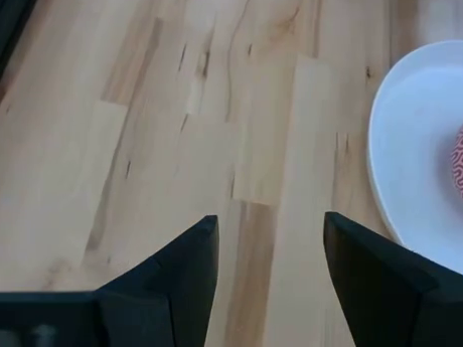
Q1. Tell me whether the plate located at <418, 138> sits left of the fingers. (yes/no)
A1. no

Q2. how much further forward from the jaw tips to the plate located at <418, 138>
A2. ~19.8 cm

